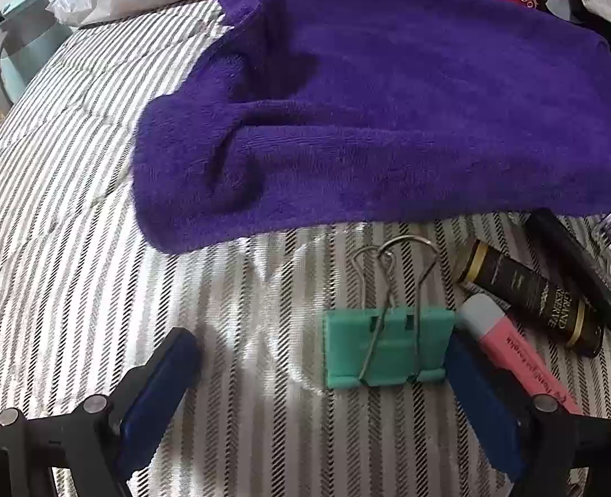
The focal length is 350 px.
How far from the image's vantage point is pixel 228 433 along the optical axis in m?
0.102

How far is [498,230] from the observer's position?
0.454ft

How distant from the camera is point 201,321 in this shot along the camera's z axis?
121 mm

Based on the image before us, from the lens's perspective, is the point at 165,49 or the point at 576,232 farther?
the point at 165,49

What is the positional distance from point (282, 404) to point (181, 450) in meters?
0.040

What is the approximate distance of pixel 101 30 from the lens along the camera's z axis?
0.250 m

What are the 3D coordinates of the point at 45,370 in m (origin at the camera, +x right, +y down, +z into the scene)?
(-0.111, 0.052, 0.108)

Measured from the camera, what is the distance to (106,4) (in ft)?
0.740

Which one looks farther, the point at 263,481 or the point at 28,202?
the point at 28,202

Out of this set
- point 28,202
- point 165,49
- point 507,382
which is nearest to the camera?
point 507,382

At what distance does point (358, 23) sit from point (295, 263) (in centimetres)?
19.8

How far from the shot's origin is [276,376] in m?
0.112

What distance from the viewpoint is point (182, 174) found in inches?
4.32

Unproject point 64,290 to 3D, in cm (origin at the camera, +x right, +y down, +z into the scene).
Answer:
(-10.7, 1.9, 12.5)

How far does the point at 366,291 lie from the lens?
126mm

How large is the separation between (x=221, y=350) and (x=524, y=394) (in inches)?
3.84

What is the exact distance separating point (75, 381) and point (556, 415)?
159 mm

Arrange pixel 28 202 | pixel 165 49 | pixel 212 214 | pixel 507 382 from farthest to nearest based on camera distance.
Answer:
pixel 165 49, pixel 28 202, pixel 212 214, pixel 507 382

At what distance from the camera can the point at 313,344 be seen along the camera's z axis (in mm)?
117

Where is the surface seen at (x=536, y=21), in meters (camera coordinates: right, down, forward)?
(0.211, -0.210, 0.211)

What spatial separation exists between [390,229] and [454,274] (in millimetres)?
32

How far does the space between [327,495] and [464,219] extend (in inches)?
4.88

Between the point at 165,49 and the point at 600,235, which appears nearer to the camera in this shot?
the point at 600,235
